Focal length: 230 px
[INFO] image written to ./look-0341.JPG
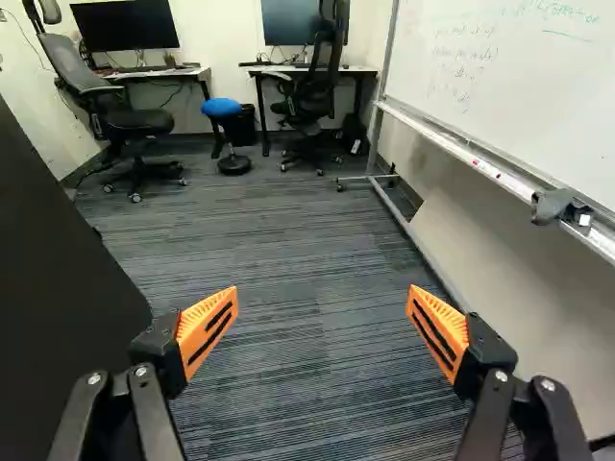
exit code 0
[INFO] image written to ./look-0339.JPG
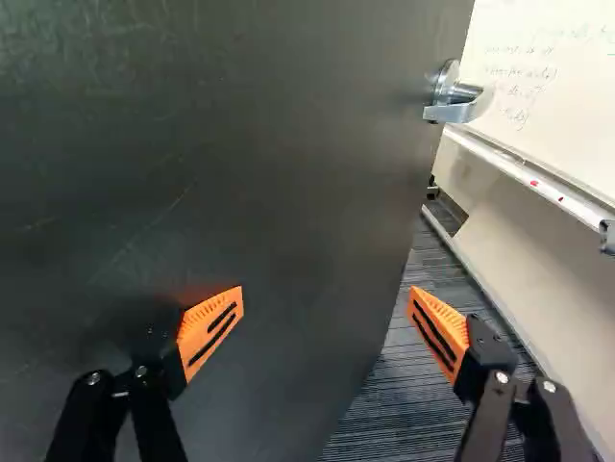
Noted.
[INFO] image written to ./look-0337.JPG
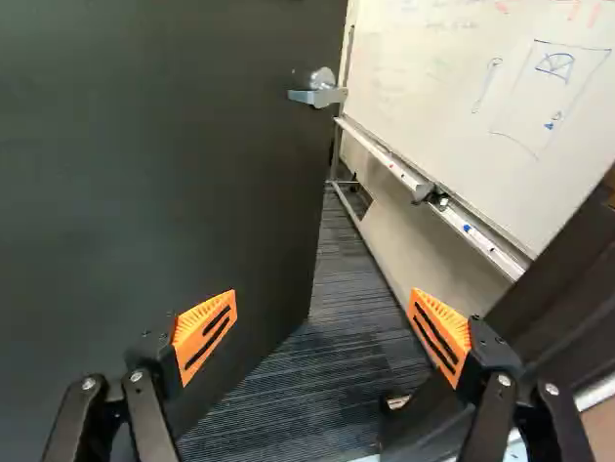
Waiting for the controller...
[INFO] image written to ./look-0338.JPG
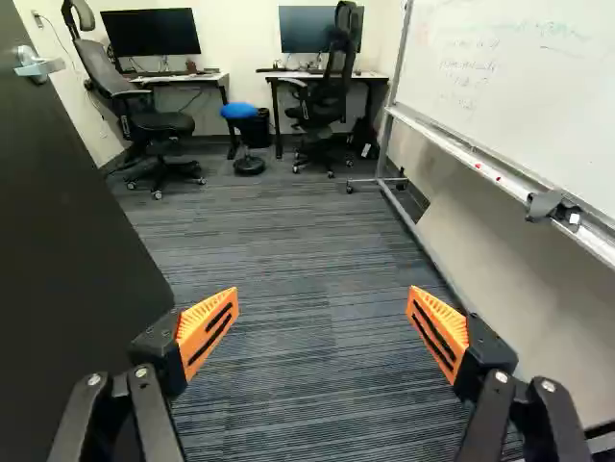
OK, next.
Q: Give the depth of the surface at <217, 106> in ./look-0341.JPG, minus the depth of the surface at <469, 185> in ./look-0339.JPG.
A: 26 cm
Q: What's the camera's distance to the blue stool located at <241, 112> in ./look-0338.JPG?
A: 192 cm
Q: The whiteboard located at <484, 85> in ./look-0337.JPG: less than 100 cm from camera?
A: yes
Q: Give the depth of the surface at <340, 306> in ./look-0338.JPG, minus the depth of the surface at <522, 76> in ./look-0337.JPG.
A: 57 cm
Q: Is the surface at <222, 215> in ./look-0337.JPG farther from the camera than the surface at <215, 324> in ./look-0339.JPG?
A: yes
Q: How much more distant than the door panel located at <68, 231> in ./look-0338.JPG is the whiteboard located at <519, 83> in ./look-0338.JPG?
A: 14 cm
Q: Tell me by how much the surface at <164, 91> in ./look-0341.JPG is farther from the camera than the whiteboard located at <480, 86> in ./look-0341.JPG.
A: 169 cm
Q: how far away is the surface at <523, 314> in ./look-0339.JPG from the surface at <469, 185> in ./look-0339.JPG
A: 90 cm
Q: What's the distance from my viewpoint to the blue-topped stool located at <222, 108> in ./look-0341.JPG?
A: 181 cm
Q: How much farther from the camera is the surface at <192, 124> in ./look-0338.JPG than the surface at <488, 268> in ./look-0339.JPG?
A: 66 cm
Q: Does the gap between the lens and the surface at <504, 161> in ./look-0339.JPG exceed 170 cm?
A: no
